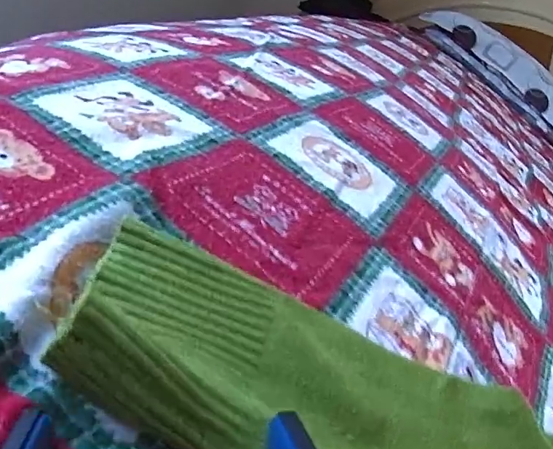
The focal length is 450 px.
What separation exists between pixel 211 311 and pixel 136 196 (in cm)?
6.5

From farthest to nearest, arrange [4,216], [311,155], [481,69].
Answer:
[481,69] > [311,155] > [4,216]

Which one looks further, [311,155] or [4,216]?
[311,155]

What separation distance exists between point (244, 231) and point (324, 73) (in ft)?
0.964

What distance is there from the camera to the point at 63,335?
0.103 metres

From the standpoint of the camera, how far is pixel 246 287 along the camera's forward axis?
0.525ft

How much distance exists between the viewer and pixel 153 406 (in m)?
0.110

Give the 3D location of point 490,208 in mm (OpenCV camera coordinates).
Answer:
(210, -24, 399)

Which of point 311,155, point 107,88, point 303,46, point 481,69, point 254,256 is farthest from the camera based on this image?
point 481,69

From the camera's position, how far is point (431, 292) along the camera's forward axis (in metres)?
0.244

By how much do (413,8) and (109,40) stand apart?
150.6 centimetres

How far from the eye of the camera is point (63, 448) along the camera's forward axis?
0.098 metres

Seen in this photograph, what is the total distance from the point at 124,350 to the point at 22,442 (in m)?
0.037

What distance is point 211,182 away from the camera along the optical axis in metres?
0.214

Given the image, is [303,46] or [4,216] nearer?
[4,216]

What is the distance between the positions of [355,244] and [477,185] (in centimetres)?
25.7

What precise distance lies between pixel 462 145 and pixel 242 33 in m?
0.284

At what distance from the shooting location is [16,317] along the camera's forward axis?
115mm

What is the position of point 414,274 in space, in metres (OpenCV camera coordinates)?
(0.080, 0.026, 0.248)

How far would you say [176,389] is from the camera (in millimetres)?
112

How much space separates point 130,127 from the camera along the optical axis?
0.220 m

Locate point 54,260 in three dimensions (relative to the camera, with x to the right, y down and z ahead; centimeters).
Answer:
(-7.4, 1.1, 13.6)

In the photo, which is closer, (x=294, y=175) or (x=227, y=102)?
(x=294, y=175)
